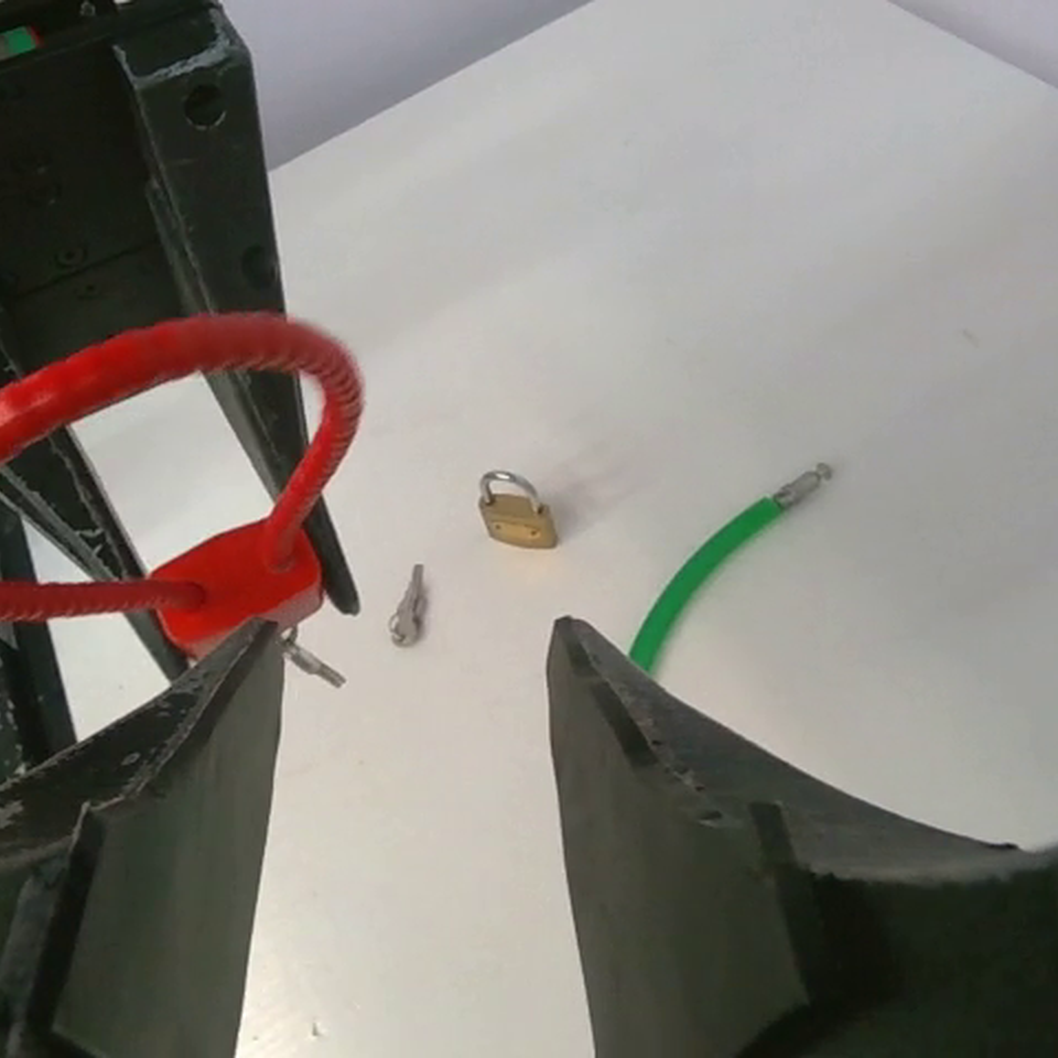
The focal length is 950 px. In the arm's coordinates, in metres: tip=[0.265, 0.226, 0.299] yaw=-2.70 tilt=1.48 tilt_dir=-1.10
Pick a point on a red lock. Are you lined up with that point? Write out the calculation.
Red lock: pixel (292, 594)
Spot straight below the gripper: (416, 636)
Offset right in the image ≈ -0.035 m
Offset up in the image ≈ 0.027 m
Image right, in the arm's axes = (cos(yaw), sin(yaw)) = (cos(-2.70), sin(-2.70)) = (-0.904, -0.427)
Image up, in the arm's axes = (-sin(yaw), cos(yaw)) = (0.427, -0.904)
Move = offset right · image right + offset up · image up = -0.035 · (-0.904, -0.427) + 0.027 · (0.427, -0.904) = (0.043, -0.009) m
Goal = tip + move = (0.265, 0.226) + (0.043, -0.009) = (0.308, 0.217) m
Distance to move = √(0.043² + (-0.009)²) = 0.044 m
Lined up (within 0.02 m)? 0.044 ≥ 0.02, so no
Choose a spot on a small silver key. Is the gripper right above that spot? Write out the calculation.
Small silver key: pixel (408, 618)
Spot straight below the gripper: (416, 636)
Offset right in the image ≈ -0.093 m
Offset up in the image ≈ 0.167 m
Image right, in the arm's axes = (cos(yaw), sin(yaw)) = (cos(-2.70), sin(-2.70)) = (-0.904, -0.427)
Image up, in the arm's axes = (-sin(yaw), cos(yaw)) = (0.427, -0.904)
Move = offset right · image right + offset up · image up = -0.093 · (-0.904, -0.427) + 0.167 · (0.427, -0.904) = (0.155, -0.111) m
Goal = tip + move = (0.265, 0.226) + (0.155, -0.111) = (0.420, 0.115) m
Distance to move = √(0.155² + (-0.111)²) = 0.191 m
Lined up (within 0.02 m)? 0.191 ≥ 0.02, so no
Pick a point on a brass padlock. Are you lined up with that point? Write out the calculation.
Brass padlock: pixel (519, 519)
Spot straight below the gripper: (416, 636)
Offset right in the image ≈ -0.029 m (measured in the arm's xy plane; from this camera angle, the point appears right of the landing spot)
Offset up in the image ≈ 0.204 m
Image right, in the arm's axes = (cos(yaw), sin(yaw)) = (cos(-2.70), sin(-2.70)) = (-0.904, -0.427)
Image up, in the arm's axes = (-sin(yaw), cos(yaw)) = (0.427, -0.904)
Move = offset right · image right + offset up · image up = -0.029 · (-0.904, -0.427) + 0.204 · (0.427, -0.904) = (0.113, -0.172) m
Goal = tip + move = (0.265, 0.226) + (0.113, -0.172) = (0.378, 0.054) m
Distance to move = √(0.113² + (-0.172)²) = 0.206 m
Lined up (within 0.02 m)? 0.206 ≥ 0.02, so no
